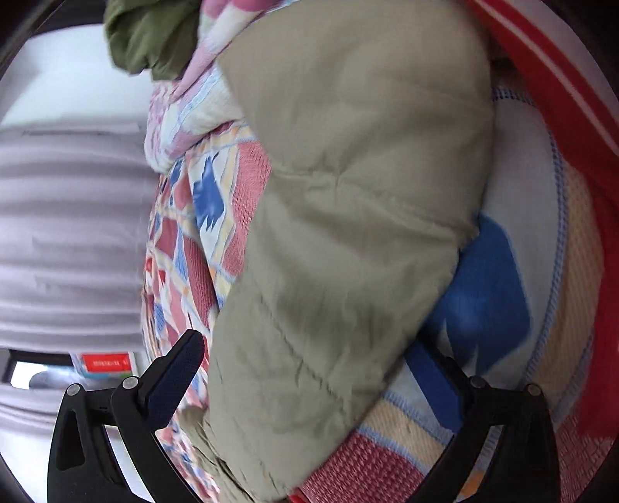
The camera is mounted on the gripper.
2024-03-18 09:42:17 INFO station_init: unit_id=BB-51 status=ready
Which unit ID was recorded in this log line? The recorded unit ID is BB-51.
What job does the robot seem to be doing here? It seems to be handling or sorting clothes or other fabric items, though the exact task isn't certain.
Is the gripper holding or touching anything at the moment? It doesn't appear to be holding anything: its fingers are spread apart on either side of some khaki fabric, and whether they touch it is unclear.
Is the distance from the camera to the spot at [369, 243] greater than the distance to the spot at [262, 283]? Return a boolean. False
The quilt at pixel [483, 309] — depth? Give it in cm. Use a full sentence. The quilt at pixel [483, 309] appears at a camera distance of 7.2cm.
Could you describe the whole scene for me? A long piece of khaki fabric, perhaps a garment, lies across a colourful patterned cover, with other cloth in pink and white, green, and red with a white stripe around it. Grey curtain-like folds and a small red box-like item are visible in the background on the left. Two dark gripper fingers reach in from the bottom of the view.
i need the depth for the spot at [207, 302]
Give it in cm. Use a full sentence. In this image, the depth of the spot at [207, 302] is roughly 26.5cm.
